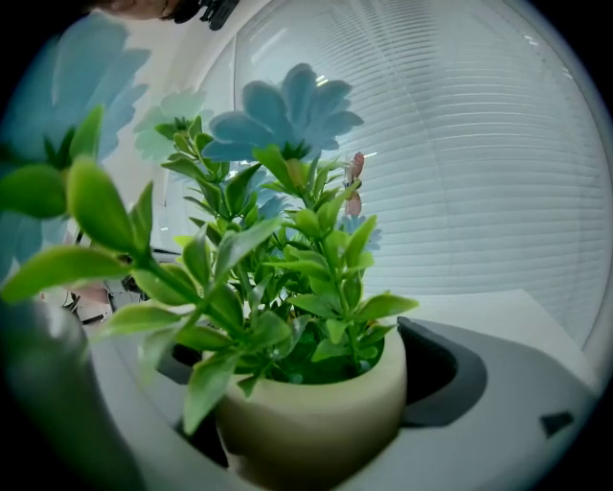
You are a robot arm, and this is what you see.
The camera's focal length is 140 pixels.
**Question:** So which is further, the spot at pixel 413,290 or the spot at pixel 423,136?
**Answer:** I think the spot at pixel 413,290.

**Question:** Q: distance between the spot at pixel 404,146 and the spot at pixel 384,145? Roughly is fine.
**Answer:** They're about 3 centimetres apart.

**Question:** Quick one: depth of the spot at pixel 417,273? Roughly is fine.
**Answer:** It's about 22 centimetres away.

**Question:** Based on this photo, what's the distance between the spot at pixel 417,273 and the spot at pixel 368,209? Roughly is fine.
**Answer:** Around 15 centimetres, point to point.

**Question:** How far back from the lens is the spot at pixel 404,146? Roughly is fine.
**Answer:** Roughly 19 centimetres from the viewpoint.

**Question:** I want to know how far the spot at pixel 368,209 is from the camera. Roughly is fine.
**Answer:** About 25 centimetres from the camera.

